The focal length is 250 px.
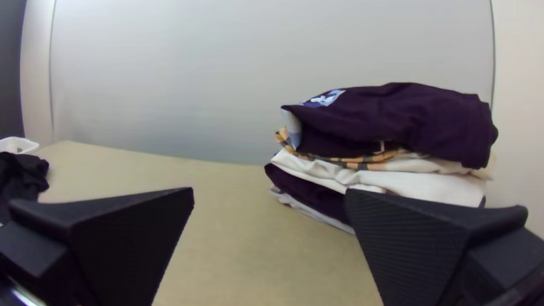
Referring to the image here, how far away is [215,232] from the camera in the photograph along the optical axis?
0.336m

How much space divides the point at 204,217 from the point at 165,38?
60.1 cm

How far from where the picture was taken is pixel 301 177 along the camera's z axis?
0.356 m

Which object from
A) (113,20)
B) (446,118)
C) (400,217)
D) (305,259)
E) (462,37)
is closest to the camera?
(400,217)

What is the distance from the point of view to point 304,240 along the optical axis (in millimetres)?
324

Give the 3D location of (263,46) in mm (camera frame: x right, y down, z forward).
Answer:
(-23, -291, 628)

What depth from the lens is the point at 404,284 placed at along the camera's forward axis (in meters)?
0.061

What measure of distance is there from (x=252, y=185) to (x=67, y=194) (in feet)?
1.303

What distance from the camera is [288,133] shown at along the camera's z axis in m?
0.364

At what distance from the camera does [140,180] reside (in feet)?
1.563

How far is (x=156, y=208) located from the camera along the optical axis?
0.077 m

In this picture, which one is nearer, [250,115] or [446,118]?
[446,118]

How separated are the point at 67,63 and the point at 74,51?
8.3 centimetres

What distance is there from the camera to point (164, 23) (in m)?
0.655

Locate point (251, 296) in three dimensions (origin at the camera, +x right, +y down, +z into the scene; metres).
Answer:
(-0.021, 0.151, 0.225)

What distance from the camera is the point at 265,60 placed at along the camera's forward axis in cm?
63.9

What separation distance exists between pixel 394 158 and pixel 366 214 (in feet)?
0.731

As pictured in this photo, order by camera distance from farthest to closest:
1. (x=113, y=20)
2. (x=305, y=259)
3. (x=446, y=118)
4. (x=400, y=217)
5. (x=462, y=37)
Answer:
1. (x=113, y=20)
2. (x=462, y=37)
3. (x=305, y=259)
4. (x=446, y=118)
5. (x=400, y=217)

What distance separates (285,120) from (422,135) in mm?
192

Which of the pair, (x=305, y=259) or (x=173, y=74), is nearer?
(x=305, y=259)

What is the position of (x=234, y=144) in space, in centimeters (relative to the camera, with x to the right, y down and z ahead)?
(-11.1, -2.5, 72.5)

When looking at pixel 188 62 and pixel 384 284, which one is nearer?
pixel 384 284

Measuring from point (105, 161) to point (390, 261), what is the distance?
2.301 ft
